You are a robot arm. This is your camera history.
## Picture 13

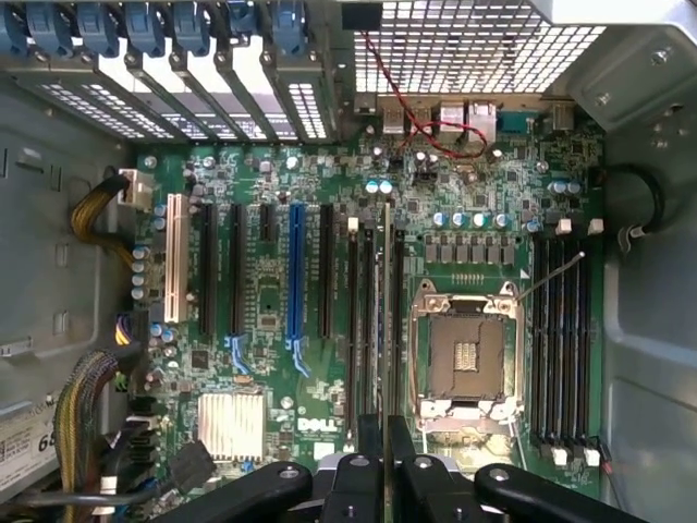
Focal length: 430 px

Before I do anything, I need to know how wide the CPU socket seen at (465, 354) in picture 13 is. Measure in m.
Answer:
0.076
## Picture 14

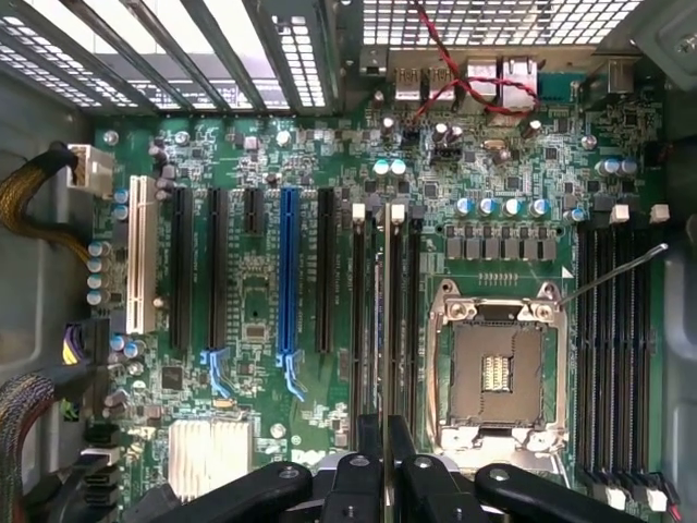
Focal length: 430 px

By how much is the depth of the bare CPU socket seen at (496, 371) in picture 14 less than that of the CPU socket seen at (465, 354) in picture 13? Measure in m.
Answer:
0.053
